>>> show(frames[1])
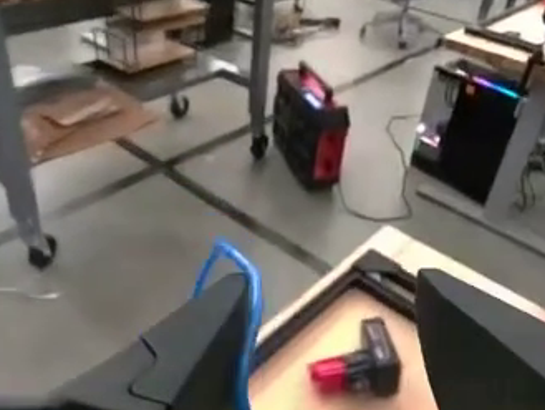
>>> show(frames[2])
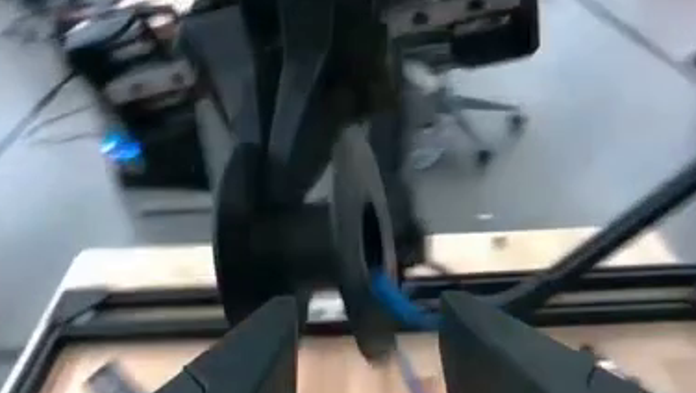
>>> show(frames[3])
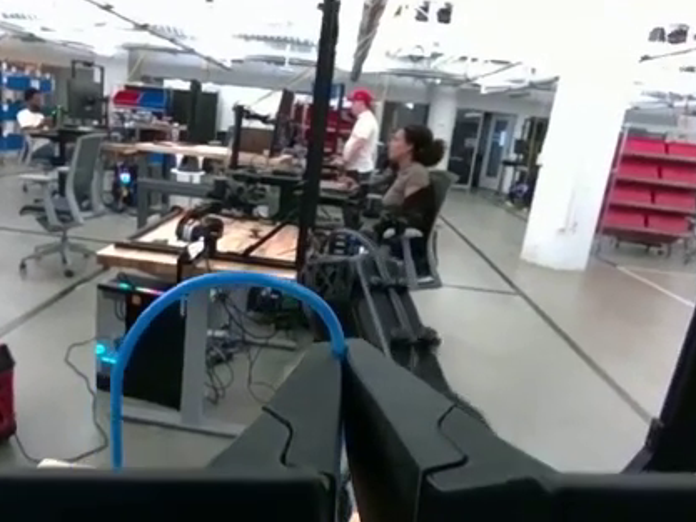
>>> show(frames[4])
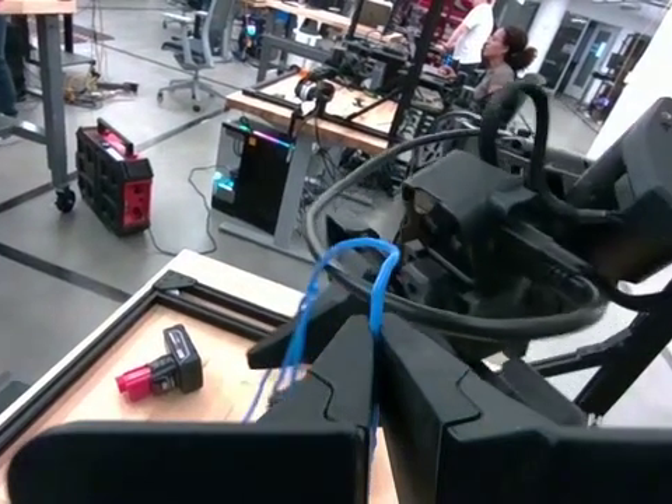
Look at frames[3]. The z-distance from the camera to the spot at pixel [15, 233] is 4.66 m.
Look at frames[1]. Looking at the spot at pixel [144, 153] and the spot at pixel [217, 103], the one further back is the spot at pixel [217, 103].
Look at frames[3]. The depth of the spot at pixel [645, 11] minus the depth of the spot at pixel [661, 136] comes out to -0.99 m.
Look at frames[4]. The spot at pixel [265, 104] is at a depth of 2.08 m.
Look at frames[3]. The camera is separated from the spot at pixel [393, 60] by 5.52 m.
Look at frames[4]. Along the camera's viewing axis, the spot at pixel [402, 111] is 2.14 m out.
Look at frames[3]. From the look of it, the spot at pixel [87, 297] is 3.50 m from the camera.
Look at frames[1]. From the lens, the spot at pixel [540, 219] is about 2.41 m away.
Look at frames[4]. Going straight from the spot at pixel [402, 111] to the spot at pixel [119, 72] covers 3.38 m.
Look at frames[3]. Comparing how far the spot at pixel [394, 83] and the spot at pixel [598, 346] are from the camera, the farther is the spot at pixel [394, 83].
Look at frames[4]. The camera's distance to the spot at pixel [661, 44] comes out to 4.14 m.
